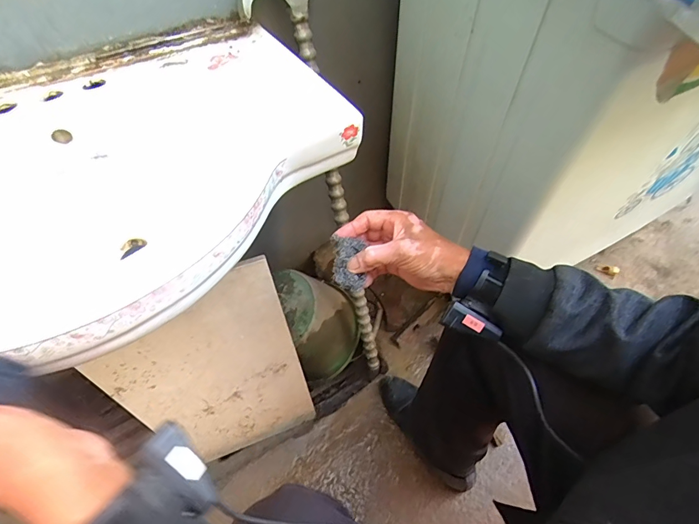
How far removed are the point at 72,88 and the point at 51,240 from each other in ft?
0.665

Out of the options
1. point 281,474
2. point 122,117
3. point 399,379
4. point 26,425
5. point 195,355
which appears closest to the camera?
point 26,425

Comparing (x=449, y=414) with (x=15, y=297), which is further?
(x=449, y=414)

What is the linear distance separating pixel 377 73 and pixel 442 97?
16.4 cm

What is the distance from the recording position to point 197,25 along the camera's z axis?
600mm

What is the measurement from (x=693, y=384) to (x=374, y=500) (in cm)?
69.1

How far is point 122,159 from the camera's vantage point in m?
0.541

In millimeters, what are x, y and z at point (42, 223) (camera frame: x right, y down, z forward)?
(-395, -49, 510)

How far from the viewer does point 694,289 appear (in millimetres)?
1171

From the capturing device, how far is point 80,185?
1.732 feet

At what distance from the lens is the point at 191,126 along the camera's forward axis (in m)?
0.546

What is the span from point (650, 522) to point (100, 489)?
1.176ft

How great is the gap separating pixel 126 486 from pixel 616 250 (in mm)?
1423

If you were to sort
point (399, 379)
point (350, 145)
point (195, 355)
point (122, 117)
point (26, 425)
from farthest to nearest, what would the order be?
point (399, 379)
point (195, 355)
point (122, 117)
point (350, 145)
point (26, 425)

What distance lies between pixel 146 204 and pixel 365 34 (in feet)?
1.760

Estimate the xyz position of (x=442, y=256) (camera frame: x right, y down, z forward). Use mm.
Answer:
(106, -6, 453)

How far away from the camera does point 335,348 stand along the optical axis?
3.252ft

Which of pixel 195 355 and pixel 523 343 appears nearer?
pixel 523 343

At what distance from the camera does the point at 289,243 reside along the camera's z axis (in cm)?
116.0

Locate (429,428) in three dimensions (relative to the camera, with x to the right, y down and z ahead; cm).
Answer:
(14.8, 30.9, 73.4)

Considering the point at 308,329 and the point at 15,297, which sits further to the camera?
the point at 308,329

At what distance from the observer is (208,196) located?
587mm

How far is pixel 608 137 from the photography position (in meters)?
0.559
